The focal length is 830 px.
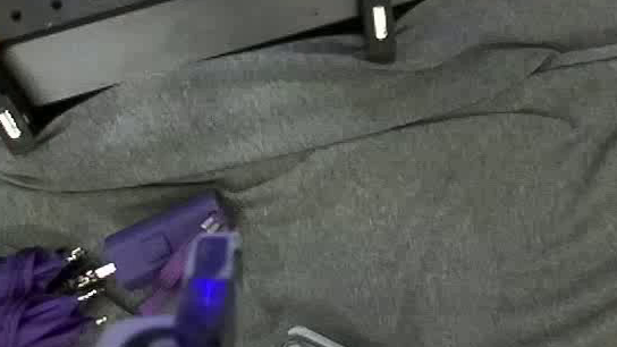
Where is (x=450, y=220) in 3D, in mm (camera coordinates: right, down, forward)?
(92, 30, 534)

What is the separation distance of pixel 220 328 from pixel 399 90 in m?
0.402

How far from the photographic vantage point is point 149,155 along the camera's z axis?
0.506m

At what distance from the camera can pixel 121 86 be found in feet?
1.664

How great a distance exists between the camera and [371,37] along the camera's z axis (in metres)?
0.490

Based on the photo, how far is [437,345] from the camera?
0.540m

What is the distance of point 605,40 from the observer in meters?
0.519

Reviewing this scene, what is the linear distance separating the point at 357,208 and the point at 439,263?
6.4 centimetres

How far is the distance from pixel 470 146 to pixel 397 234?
0.072 meters

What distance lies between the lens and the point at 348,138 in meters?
0.518

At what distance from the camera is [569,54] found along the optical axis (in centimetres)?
51.9

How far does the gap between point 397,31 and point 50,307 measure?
0.871 feet

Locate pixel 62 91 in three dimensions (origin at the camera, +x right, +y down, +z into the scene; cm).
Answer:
(-15.3, -5.1, 52.2)

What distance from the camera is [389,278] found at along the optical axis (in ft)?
1.756

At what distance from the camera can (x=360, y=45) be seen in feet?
1.698

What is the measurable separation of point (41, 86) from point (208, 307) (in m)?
0.428

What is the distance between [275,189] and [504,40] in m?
0.169

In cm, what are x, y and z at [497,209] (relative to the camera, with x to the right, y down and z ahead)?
(12.2, 2.3, 53.5)
